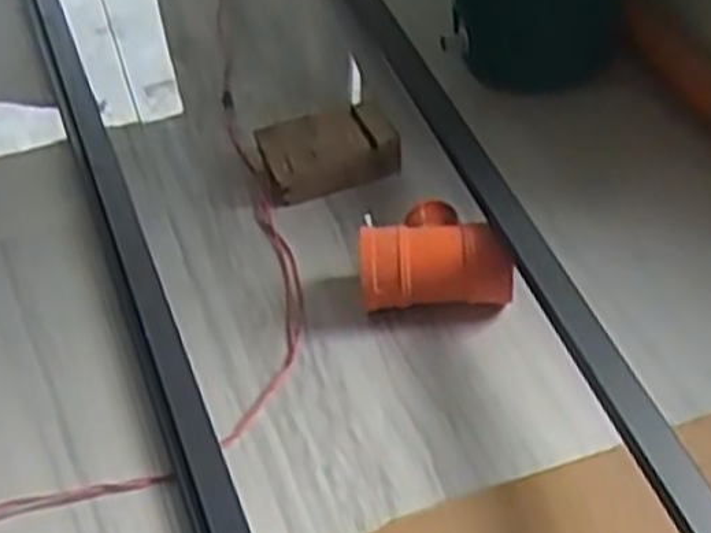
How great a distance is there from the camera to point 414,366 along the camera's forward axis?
1.060 meters

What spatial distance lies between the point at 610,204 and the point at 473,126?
0.671ft

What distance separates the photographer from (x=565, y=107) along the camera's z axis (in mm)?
1333

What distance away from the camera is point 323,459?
99.1 centimetres

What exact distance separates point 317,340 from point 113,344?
0.909 ft

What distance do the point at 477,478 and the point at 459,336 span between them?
0.171 meters

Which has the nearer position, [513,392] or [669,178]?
[513,392]

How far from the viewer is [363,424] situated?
3.313ft

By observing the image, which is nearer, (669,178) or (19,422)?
(19,422)

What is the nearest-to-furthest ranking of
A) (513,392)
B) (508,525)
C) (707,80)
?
(508,525) < (513,392) < (707,80)

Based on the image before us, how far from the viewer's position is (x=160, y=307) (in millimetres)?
1232

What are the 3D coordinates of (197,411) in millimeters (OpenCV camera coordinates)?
(-173, 161, 1164)

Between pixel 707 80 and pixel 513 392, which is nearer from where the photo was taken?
pixel 513 392

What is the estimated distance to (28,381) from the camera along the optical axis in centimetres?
121.4

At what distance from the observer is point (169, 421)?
1.173m

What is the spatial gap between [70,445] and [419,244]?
451 millimetres

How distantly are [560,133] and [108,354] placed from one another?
0.626 metres

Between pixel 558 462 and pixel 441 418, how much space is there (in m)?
0.126

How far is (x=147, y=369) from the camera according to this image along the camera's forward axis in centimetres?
121.3

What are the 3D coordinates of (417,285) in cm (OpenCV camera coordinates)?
(6.4, 2.0, 107.3)

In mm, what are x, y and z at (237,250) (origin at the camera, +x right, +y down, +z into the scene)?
(-139, -19, 1246)

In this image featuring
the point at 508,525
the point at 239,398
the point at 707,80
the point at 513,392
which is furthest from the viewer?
the point at 707,80

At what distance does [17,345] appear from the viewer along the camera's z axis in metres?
1.238
